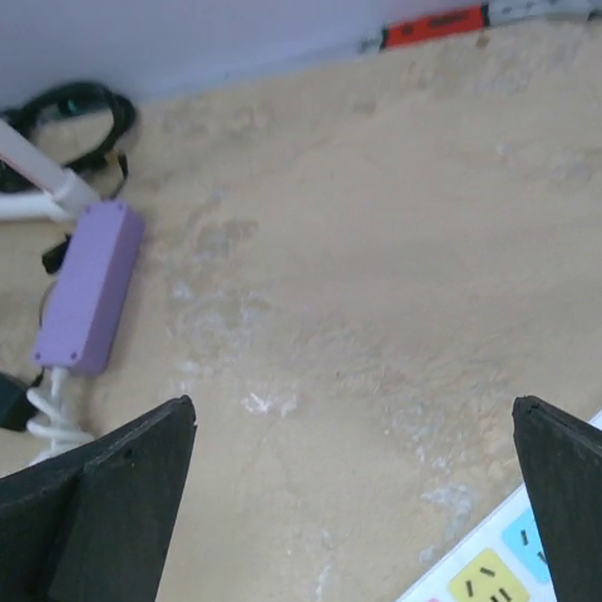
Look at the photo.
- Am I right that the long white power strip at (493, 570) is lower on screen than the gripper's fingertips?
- yes
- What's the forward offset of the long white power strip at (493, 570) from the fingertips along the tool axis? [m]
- 0.019 metres
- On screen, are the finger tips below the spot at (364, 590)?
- no
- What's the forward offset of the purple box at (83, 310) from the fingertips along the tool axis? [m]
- 0.227 metres
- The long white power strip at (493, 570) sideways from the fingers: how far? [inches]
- right 3.0 inches
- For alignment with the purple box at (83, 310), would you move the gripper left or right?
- left
